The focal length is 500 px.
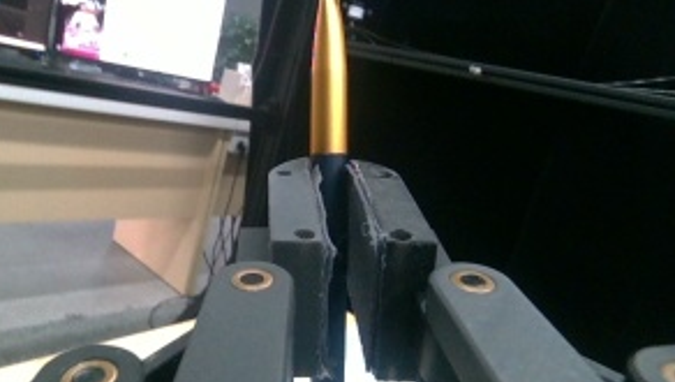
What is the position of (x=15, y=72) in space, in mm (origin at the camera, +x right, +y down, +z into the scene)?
(-638, -235, 925)

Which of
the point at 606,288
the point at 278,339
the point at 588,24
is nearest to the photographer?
the point at 278,339

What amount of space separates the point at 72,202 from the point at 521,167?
1.256 metres

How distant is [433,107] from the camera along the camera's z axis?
4.196 feet

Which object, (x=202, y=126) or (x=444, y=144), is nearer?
(x=444, y=144)

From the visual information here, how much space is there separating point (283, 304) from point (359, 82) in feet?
4.527

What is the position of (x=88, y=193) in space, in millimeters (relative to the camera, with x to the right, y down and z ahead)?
(-779, 6, 1493)

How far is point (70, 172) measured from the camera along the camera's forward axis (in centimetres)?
142.3

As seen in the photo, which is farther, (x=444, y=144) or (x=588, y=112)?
(x=444, y=144)

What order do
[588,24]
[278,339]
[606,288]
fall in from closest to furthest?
[278,339] < [606,288] < [588,24]

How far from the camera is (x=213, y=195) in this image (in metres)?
1.833

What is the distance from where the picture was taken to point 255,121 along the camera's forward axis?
1.501m

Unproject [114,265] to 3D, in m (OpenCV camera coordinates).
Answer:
(-0.930, 0.308, 1.992)

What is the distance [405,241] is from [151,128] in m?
1.640

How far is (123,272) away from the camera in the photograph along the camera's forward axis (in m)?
1.962

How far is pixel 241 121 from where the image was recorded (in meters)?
1.613

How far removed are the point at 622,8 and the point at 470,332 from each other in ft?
4.087

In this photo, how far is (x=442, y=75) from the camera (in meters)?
1.273

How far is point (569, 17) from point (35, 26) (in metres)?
1.552

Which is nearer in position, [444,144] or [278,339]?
[278,339]

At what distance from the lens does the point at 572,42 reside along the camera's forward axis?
1159 millimetres

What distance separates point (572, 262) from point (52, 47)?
5.438ft

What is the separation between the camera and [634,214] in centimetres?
103.9
